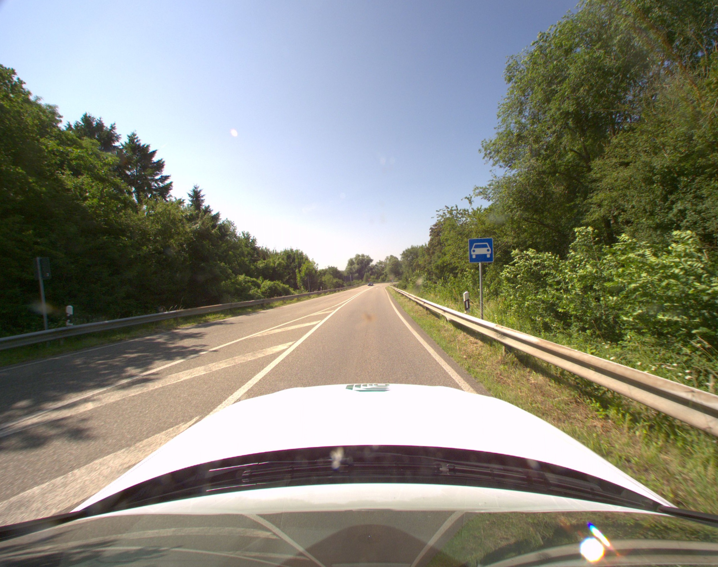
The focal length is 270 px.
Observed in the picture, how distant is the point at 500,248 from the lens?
1899 cm

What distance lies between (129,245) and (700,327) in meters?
19.8

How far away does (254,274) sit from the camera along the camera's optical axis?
132 ft

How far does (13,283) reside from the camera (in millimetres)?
9772

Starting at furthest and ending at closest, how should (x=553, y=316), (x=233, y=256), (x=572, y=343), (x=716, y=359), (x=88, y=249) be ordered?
(x=233, y=256), (x=88, y=249), (x=553, y=316), (x=572, y=343), (x=716, y=359)

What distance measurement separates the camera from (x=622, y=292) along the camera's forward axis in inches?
209

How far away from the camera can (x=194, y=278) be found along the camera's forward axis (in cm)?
2142

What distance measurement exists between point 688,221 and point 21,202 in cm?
2160

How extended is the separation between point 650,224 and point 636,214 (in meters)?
0.75

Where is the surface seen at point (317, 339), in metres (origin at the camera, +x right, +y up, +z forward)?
(-1.31, -1.58, 7.49)

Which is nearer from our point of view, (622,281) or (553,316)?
(622,281)

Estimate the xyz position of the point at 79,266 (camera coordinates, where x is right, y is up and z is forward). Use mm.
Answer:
(-12254, 656, 11564)

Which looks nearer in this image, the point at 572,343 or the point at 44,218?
the point at 572,343

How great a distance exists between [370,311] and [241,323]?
660 centimetres

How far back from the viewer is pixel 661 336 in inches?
213

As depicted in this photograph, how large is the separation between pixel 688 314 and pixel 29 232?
19.8 meters

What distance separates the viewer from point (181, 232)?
17680 millimetres

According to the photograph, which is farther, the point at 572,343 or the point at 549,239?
the point at 549,239

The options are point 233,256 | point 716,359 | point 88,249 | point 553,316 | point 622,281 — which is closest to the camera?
point 716,359

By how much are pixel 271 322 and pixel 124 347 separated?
491cm

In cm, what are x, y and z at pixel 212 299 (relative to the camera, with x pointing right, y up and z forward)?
(-1178, -136, 2093)

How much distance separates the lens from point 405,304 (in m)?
17.8

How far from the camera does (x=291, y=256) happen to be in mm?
53333
